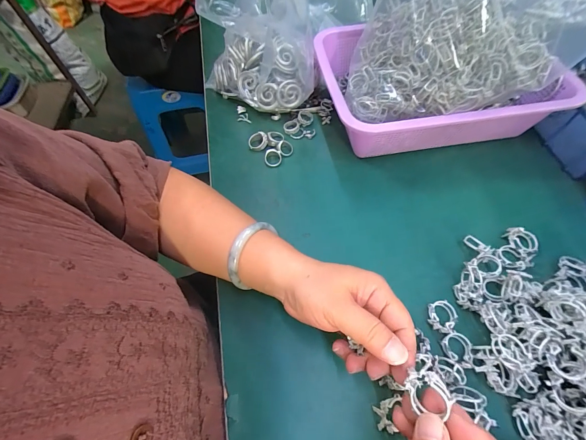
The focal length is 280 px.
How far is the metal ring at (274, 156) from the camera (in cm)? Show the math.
Endpoints: (273, 148), (273, 167)
True size ≈ 2.7 cm
Apparent size = 167 - 148 = 19 px
Distance from the camera = focal length * true size / apparent size = 280 * 2.7 / 19 = 39.8 cm
